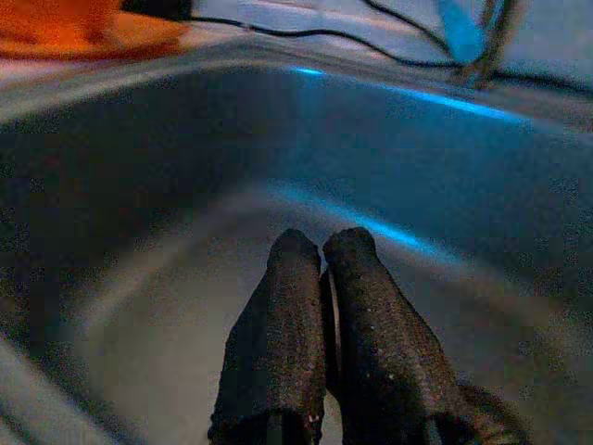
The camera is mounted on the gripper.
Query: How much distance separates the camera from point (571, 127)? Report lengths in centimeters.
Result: Approx. 30 centimeters
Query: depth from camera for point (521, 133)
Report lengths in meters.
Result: Approx. 0.32 meters
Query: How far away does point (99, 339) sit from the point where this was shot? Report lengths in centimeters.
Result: Approx. 31 centimeters
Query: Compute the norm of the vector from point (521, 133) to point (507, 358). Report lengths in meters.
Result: Approx. 0.20 meters
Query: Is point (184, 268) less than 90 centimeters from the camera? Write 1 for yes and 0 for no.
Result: 1
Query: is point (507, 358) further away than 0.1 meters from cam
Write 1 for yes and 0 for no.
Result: 1
